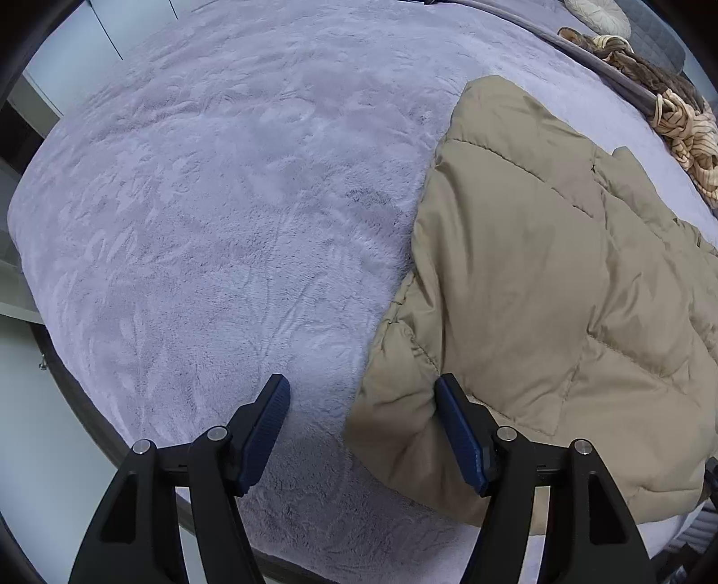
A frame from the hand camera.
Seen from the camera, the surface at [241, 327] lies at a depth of 142 millimetres.
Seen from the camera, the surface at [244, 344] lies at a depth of 140 millimetres.
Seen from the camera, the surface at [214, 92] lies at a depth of 197 millimetres.
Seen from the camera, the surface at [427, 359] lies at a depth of 117 millimetres.
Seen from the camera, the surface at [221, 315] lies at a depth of 143 millimetres.
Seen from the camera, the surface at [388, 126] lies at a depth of 186 millimetres.
